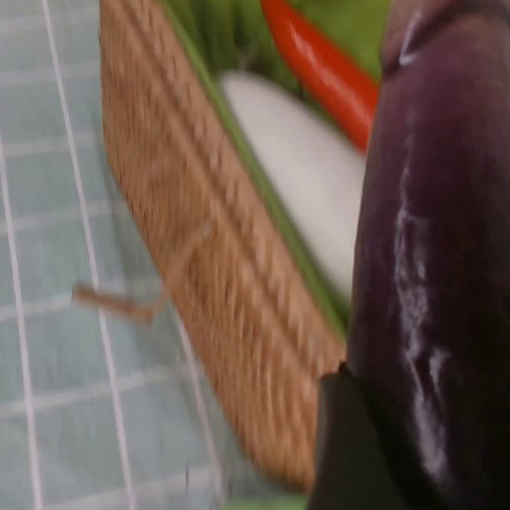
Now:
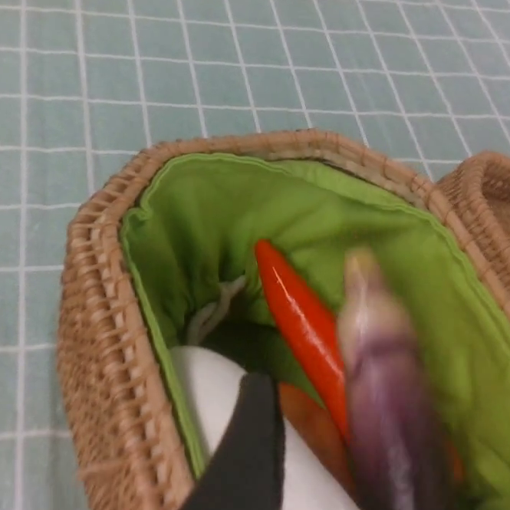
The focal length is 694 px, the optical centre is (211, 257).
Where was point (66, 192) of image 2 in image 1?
[83, 6]
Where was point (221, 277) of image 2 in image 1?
[236, 40]
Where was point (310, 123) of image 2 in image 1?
out of view
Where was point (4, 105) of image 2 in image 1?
out of view
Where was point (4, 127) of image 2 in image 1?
out of view
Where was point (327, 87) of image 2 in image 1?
out of view
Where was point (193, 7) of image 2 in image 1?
out of view
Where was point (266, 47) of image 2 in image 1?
out of view
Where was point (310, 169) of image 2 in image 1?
out of view
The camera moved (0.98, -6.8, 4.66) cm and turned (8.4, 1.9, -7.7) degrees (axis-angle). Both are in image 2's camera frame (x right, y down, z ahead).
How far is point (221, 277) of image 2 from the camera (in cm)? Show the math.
Same point in image 1: (236, 40)
Lens distortion: small
Without the rotation = (236, 40) rotated by (-8.4, -1.9, 7.7) degrees = (234, 151)
Disparity in y = 151 - 277 = -126 px
Pixels from centre = 151 - 257 = -106 px
Depth = (focal length * move down - pixels from centre * move ahead) / disparity = (694 * (-6.8) - (-106) * 4.66) / (-126) = (-4719.2 - (-493.96)) / (-126) = -4225.24 / (-126) = 33.5 cm
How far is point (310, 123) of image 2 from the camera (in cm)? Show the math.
Same point in image 1: out of view, so can't triangulate
Estimated depth ≈ 52.3 cm
